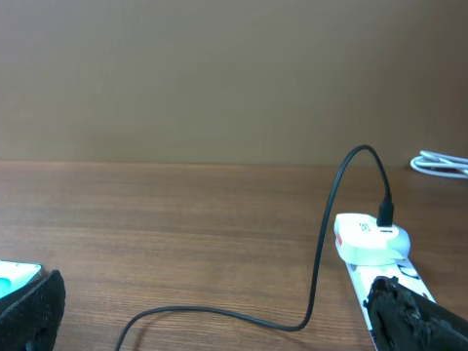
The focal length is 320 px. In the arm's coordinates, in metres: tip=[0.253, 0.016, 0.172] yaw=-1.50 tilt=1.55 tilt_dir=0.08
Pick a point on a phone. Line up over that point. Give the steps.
Phone: pixel (7, 274)
Going straight down, the gripper lands: below the picture
Gap right in the picture ≈ -0.242 m
Gap up in the picture ≈ 0.200 m
Picture right, in the arm's axes = (cos(yaw), sin(yaw)) = (cos(-1.50), sin(-1.50)) = (0.071, -0.997)
Picture up, in the arm's axes = (-sin(yaw), cos(yaw)) = (0.997, 0.071)
Move = gap right × picture right + gap up × picture up = -0.242 × (0.071, -0.997) + 0.200 × (0.997, 0.071) = (0.182, 0.255) m
Target = tip + move = (0.253, 0.016) + (0.182, 0.255) = (0.435, 0.271) m
Distance to move = √(0.182² + 0.255²) = 0.313 m
Lined up already (within 0.02 m)? 0.313 ≥ 0.02, so no
